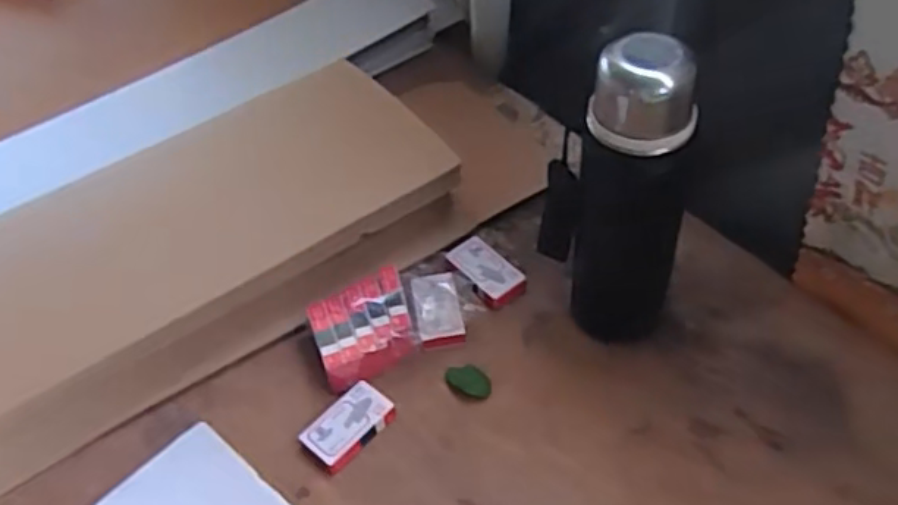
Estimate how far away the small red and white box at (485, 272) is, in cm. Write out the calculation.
Endpoints: (462, 242), (514, 298)
Actual size ~ 7.0 cm
Size in pixels = sqrt((514 - 462)**2 + (298 - 242)**2) = 76 px
Focal length ~ 830 px
Distance = focal length * actual size / size in pixels = 830 * 7.0 / 76 = 76.4 cm
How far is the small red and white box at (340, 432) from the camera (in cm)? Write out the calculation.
Endpoints: (315, 457), (382, 393)
Actual size ~ 7.3 cm
Size in pixels = sqrt((382 - 315)**2 + (457 - 393)**2) = 93 px
Distance = focal length * actual size / size in pixels = 830 * 7.3 / 93 = 65.2 cm
